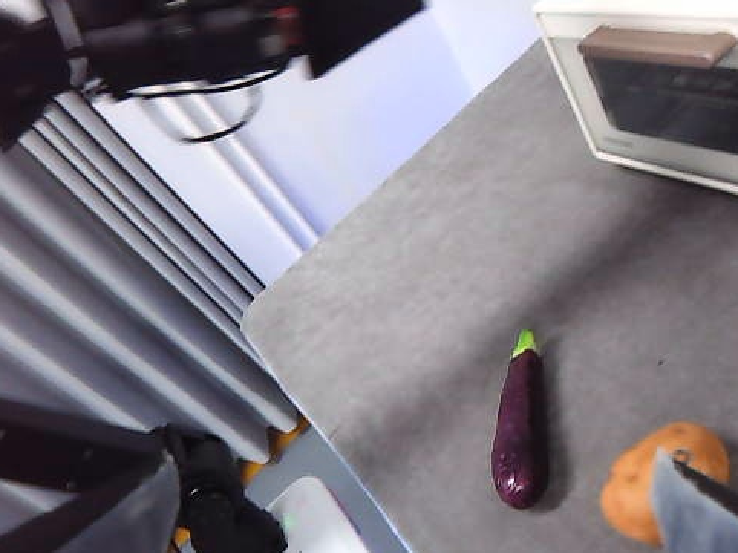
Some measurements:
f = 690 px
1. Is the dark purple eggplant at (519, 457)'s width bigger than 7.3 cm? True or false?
false
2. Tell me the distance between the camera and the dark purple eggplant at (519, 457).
53.4 cm
